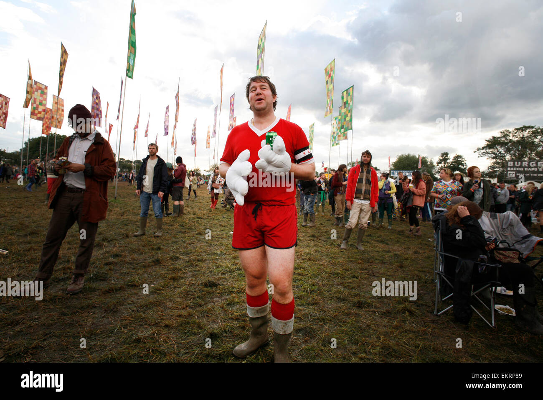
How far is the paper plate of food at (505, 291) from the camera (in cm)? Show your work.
Opposite edges: (495, 289), (513, 292)
True span ≈ 26.9 cm
Span in the image = √((513 - 495)² + (292 - 289)²) = 18 px
Focal length ≈ 250 px
Distance from the camera = focal length × true span / span in the image = 250 × 26.9 / 18 = 373.6 cm
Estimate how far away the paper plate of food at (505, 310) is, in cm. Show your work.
Opposite edges: (494, 308), (515, 311)
True span ≈ 26.3 cm
Span in the image = √((515 - 494)² + (311 - 308)²) = 21 px
Distance from the camera = focal length × true span / span in the image = 250 × 26.3 / 21 = 313.1 cm
